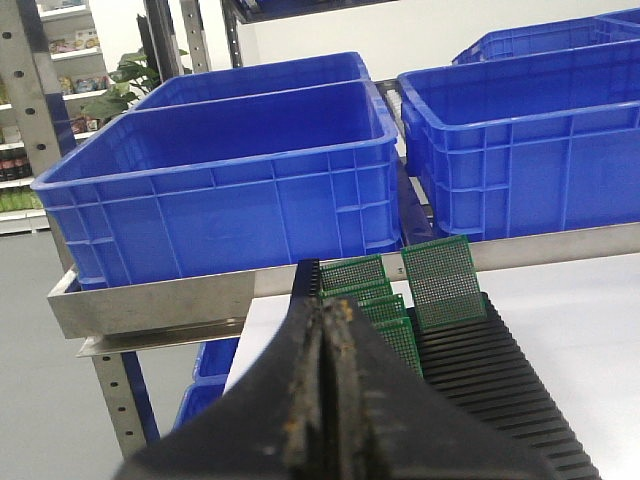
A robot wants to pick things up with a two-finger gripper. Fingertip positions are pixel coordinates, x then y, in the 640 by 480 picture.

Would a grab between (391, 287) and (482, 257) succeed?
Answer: Yes

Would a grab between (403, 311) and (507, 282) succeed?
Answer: No

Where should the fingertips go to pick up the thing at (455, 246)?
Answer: [[391, 284], [486, 260]]

